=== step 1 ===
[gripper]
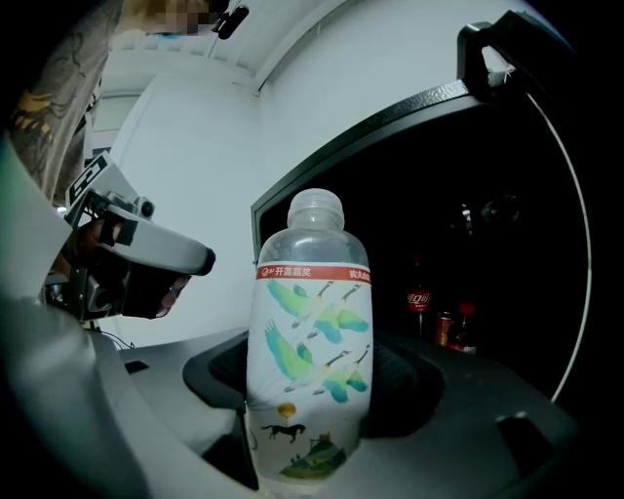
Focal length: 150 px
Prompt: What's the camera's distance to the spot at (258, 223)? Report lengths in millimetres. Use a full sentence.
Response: The distance between the lens and the spot at (258, 223) is 243 millimetres.

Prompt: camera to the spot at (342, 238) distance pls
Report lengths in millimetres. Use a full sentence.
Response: The spot at (342, 238) appears at a camera distance of 89 millimetres.

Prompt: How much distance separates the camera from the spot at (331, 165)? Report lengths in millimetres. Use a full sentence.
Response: The camera is separated from the spot at (331, 165) by 134 millimetres.

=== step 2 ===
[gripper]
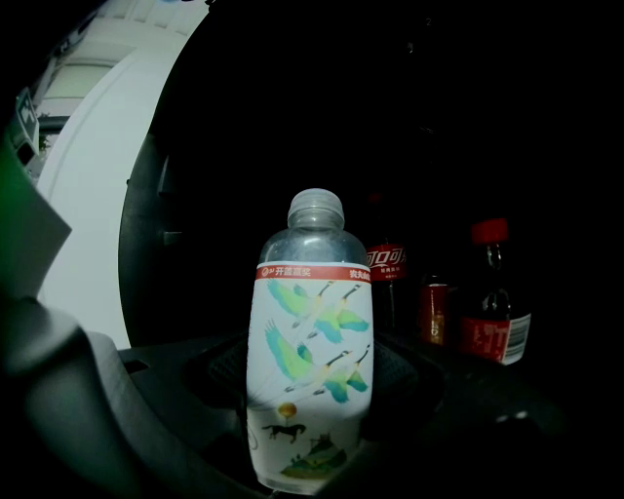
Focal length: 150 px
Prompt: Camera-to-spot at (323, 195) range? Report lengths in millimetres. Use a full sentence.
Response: Along the camera's viewing axis, the spot at (323, 195) is 90 millimetres out.

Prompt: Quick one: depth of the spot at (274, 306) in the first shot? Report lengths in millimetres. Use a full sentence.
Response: The depth of the spot at (274, 306) in the first shot is 72 millimetres.

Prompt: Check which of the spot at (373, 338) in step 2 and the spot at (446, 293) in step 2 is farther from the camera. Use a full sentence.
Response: Seen from the camera, of the spot at (373, 338) in step 2 and the spot at (446, 293) in step 2 the further one is the spot at (446, 293) in step 2.

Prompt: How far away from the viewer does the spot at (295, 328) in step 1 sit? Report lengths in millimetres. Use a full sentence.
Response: The spot at (295, 328) in step 1 appears at a camera distance of 67 millimetres.

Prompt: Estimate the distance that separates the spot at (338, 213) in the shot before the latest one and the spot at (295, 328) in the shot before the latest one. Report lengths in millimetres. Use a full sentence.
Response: The real-world distance between the spot at (338, 213) in the shot before the latest one and the spot at (295, 328) in the shot before the latest one is approximately 83 millimetres.

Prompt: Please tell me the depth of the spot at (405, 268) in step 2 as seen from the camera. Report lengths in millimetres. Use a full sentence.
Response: From the lens, the spot at (405, 268) in step 2 is about 161 millimetres away.

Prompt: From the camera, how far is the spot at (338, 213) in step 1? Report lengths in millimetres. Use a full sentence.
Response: Looking through the camera, the spot at (338, 213) in step 1 is about 108 millimetres away.

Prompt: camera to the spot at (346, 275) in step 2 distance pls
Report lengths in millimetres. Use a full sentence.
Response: The depth at the spot at (346, 275) in step 2 is 60 millimetres.

